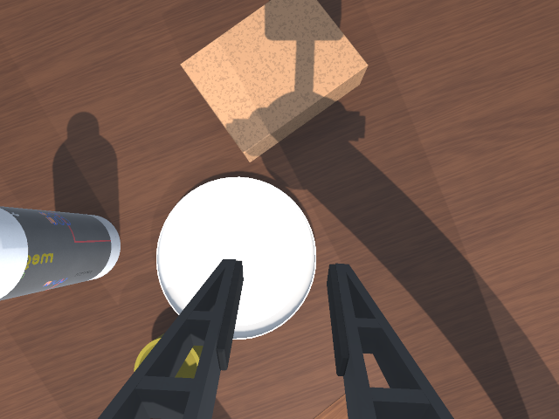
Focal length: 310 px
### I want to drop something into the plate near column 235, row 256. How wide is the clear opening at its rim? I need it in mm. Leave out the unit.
143

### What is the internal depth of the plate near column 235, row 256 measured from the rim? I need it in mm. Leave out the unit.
9

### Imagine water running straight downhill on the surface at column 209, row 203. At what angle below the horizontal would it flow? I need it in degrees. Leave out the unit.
0

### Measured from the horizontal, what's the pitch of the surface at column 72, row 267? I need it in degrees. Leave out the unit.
90

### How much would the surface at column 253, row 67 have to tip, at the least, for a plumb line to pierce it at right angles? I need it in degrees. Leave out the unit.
0

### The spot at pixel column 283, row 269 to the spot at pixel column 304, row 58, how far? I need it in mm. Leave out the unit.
186

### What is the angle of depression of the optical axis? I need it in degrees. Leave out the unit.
85

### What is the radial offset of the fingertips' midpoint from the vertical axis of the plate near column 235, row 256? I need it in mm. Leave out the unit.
50

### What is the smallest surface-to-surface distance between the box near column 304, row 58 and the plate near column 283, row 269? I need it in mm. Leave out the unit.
16

